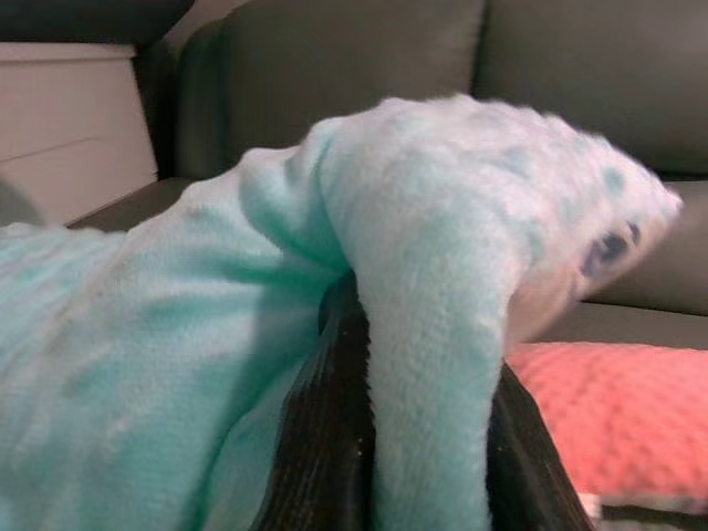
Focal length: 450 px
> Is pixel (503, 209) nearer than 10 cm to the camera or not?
yes
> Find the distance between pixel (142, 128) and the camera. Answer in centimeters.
The camera is separated from pixel (142, 128) by 99.2 cm.
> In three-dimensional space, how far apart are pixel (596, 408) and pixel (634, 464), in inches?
distance from pixel (596, 408) to pixel (634, 464) is roughly 2.2 in
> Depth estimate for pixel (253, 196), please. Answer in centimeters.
The z-distance from the camera to pixel (253, 196) is 11.1 cm.
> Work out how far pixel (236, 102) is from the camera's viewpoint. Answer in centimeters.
From the lens, pixel (236, 102) is about 96.1 cm away.
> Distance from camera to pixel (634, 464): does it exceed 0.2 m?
yes
